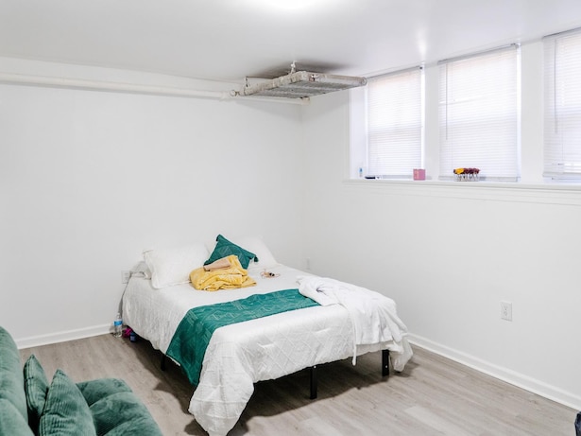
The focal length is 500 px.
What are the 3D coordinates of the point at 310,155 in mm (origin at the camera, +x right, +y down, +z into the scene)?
(219, -689, 5526)

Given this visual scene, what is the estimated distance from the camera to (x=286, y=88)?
4.45m

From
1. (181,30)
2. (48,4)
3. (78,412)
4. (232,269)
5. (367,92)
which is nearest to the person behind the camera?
(78,412)

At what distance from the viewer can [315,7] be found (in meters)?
2.81

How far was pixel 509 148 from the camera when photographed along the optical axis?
368 cm

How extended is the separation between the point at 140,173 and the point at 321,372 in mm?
2457

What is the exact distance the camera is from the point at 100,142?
177 inches

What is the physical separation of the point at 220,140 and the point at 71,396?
11.5 feet

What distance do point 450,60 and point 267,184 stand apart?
89.4 inches

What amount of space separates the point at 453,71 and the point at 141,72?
275 centimetres

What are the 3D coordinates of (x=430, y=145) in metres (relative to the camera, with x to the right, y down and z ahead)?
(1.20, -0.62, 4.27)

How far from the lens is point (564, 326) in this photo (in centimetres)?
322

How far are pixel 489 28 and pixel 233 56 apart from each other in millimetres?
1911

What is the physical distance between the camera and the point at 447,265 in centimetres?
398

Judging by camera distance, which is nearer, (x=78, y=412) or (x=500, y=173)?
(x=78, y=412)

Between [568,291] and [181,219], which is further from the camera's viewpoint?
[181,219]

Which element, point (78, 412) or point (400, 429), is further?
point (400, 429)

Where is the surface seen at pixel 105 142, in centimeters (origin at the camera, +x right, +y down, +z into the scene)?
(-166, -68, 451)

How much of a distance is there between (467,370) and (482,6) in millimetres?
2538

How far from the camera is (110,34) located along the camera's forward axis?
11.0 feet

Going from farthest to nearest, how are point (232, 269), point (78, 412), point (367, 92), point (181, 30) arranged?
point (367, 92) > point (232, 269) > point (181, 30) > point (78, 412)

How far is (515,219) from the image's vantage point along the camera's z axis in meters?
3.47

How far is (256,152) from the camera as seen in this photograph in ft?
17.5
